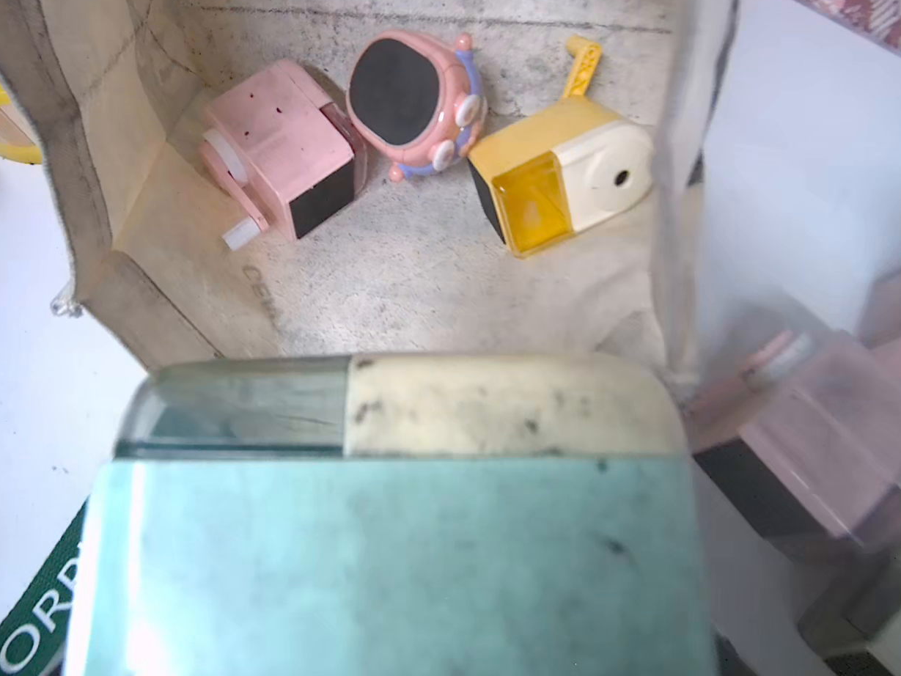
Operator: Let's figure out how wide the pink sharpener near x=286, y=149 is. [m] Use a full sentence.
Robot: The true width of the pink sharpener near x=286, y=149 is 0.079 m.
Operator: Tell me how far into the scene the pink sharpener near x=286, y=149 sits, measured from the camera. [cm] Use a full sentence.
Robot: Along the camera's viewing axis, the pink sharpener near x=286, y=149 is 26.8 cm out.
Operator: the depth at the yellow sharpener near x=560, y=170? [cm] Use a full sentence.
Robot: The yellow sharpener near x=560, y=170 has a depth from the camera of 24.9 cm.
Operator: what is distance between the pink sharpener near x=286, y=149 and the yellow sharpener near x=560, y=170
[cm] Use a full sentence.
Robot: The distance separating the pink sharpener near x=286, y=149 and the yellow sharpener near x=560, y=170 is roughly 14.5 cm.
